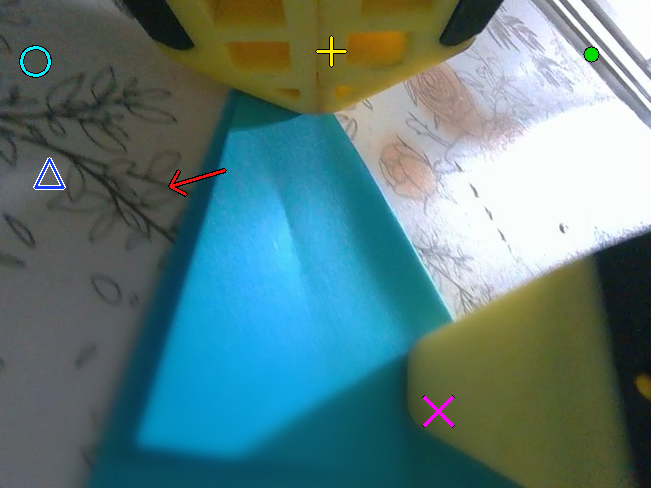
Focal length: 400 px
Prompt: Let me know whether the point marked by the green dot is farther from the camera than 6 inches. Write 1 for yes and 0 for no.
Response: 1

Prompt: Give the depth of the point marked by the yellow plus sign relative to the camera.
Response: Roughly 2.5 inches.

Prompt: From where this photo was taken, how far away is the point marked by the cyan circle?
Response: Looks like 2.5 inches.

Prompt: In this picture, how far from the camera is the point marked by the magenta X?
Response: About 2.8 inches.

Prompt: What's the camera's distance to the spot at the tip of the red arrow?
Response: That's 2.7 inches.

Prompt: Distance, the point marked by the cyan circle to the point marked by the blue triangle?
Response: Looks like 0.8 inches.

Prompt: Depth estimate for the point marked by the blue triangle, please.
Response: Somewhere near 2.4 inches.

